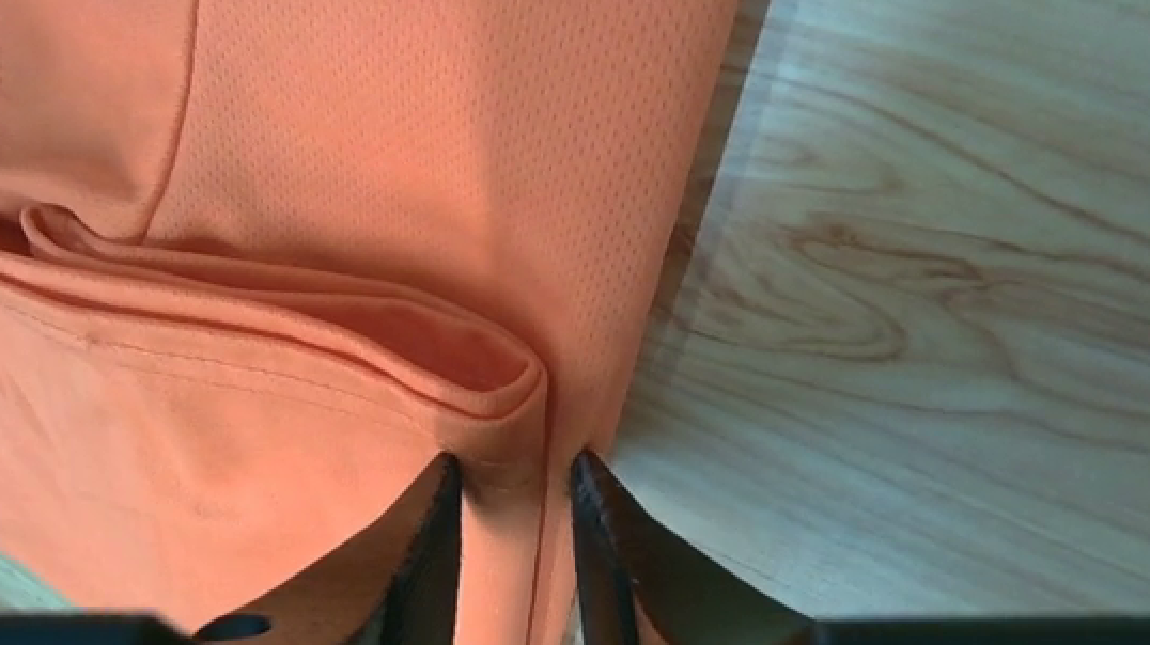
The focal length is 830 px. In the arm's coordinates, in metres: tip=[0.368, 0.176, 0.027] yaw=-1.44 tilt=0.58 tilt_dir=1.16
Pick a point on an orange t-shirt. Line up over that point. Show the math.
Orange t-shirt: at (268, 169)
Spot straight below the gripper: (516, 476)
Error right in the picture ≈ -0.049 m
Error up in the picture ≈ 0.049 m
Picture right, in the arm's axes = (cos(yaw), sin(yaw)) = (cos(-1.44), sin(-1.44)) = (0.130, -0.991)
Picture up, in the arm's axes = (-sin(yaw), cos(yaw)) = (0.991, 0.130)
Move = error right * picture right + error up * picture up = -0.049 * (0.130, -0.991) + 0.049 * (0.991, 0.130) = (0.042, 0.055) m
Target = tip + move = (0.368, 0.176) + (0.042, 0.055) = (0.410, 0.231) m
Distance to move = sqrt(0.042^2 + 0.055^2) = 0.069 m
Lined up already (within 0.02 m)? 0.069 >= 0.02, so no
